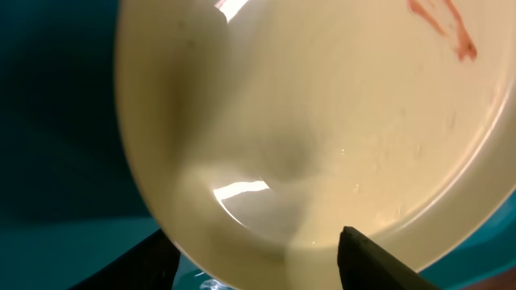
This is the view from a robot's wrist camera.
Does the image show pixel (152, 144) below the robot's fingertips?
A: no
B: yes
A: no
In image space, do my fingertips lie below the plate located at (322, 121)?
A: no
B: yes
B: yes
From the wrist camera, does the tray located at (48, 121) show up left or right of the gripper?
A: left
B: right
A: left
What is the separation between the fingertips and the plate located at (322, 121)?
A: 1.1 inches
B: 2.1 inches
B: 2.1 inches
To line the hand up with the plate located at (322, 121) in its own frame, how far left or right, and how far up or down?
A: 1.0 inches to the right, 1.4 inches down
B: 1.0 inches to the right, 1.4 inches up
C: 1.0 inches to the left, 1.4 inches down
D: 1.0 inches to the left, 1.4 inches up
B: 1.0 inches to the right, 1.4 inches up
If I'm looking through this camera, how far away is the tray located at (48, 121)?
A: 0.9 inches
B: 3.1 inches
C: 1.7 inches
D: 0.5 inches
B: 3.1 inches
